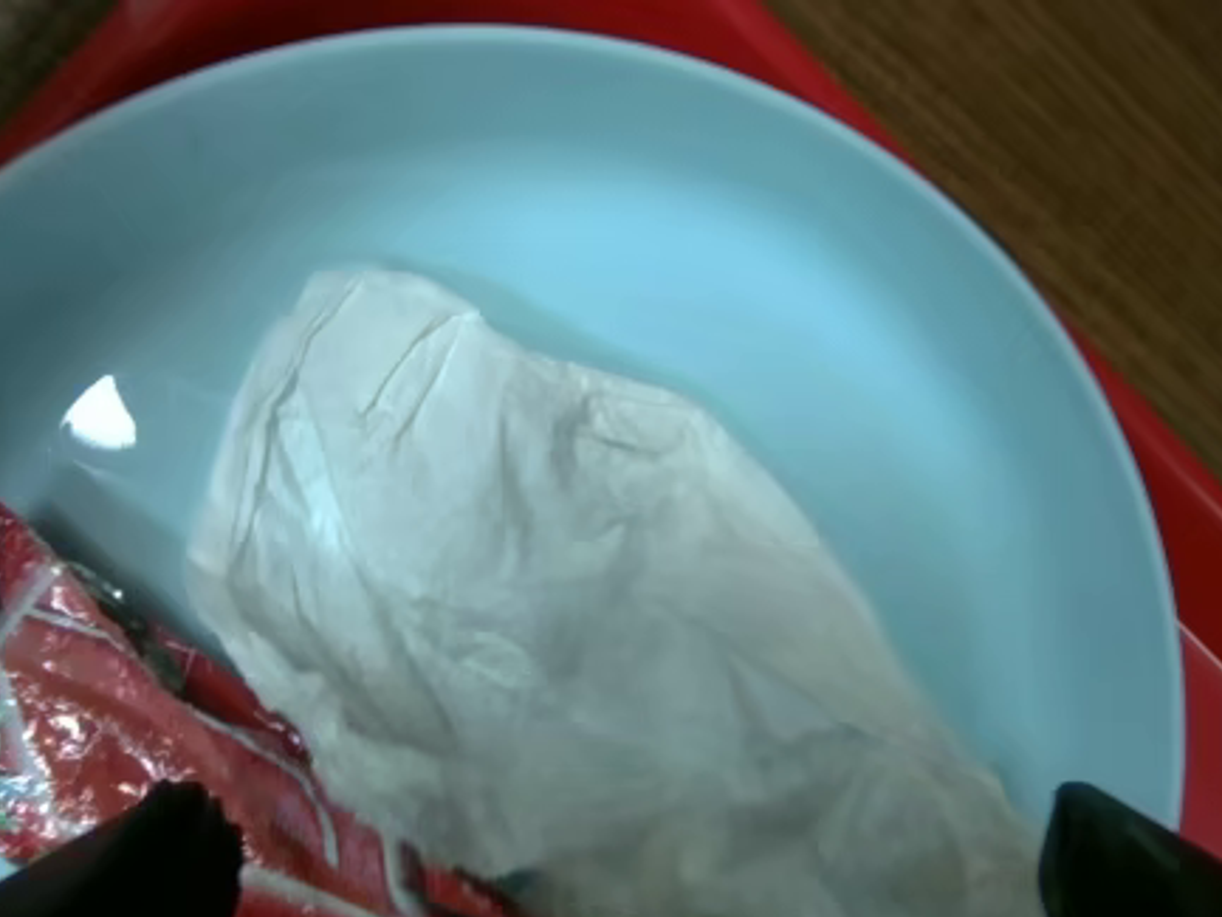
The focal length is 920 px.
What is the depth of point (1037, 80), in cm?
15.1
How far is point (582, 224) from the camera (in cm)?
12.1
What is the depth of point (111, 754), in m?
0.11
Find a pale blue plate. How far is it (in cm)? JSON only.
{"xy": [864, 311], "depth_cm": 12.9}
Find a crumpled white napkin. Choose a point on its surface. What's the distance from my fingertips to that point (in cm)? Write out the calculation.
Where the fingertips would meet: pixel (629, 835), depth ≈ 9.5 cm
Crumpled white napkin: pixel (554, 622), depth ≈ 12.7 cm
Ahead = object depth − fingertip depth = 12.7 − 9.5 = 3.2 cm
Right of the fingertips ≈ -1.1 cm
Down from the fingertips ≈ -1.8 cm
Distance = √(ahead² + right² + down²) = √(3.2² + (-1.1)² + (-1.8)²) = 3.8 cm
